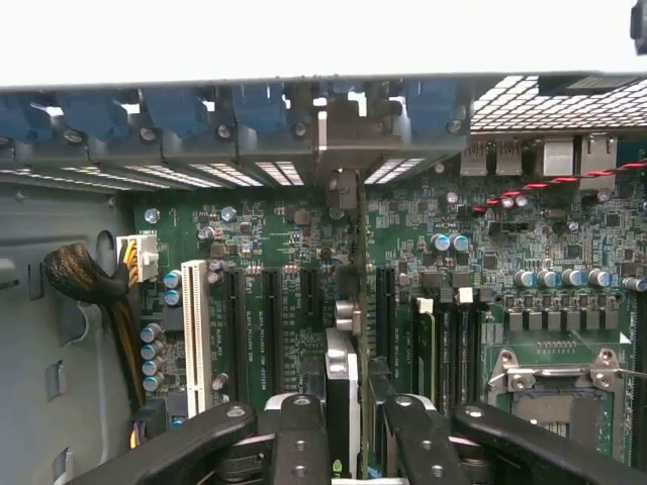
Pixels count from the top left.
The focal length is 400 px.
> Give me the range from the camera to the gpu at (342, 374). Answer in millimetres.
143 mm
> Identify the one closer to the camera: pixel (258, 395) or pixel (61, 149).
pixel (61, 149)
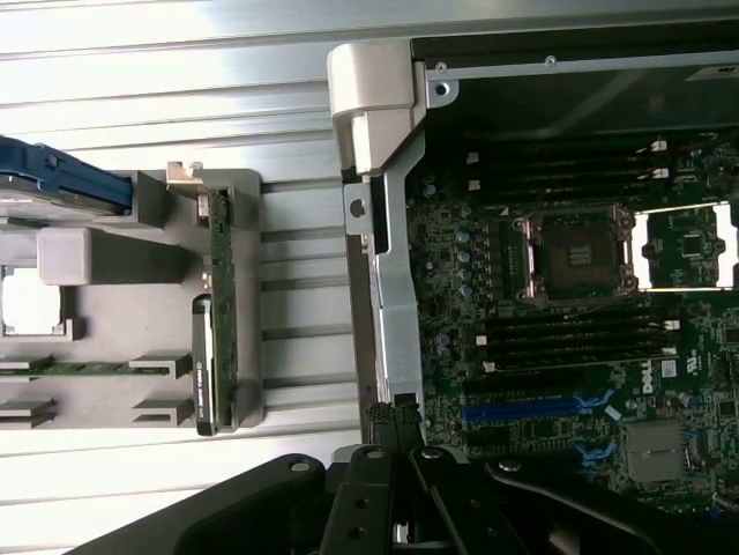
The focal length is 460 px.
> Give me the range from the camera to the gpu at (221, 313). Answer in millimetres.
302 mm
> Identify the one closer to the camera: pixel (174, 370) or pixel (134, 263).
pixel (134, 263)
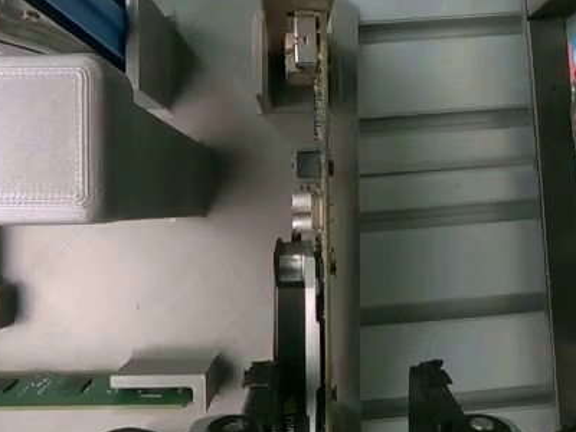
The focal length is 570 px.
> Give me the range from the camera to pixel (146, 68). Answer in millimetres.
204 mm
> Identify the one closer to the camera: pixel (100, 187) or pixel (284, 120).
pixel (100, 187)
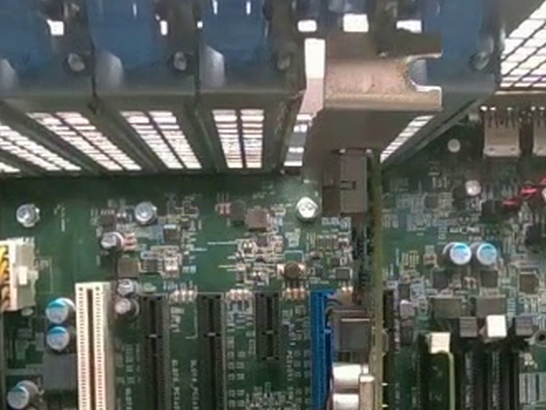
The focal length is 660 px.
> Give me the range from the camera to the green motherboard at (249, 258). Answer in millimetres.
240 mm
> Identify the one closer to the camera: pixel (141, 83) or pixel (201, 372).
pixel (141, 83)
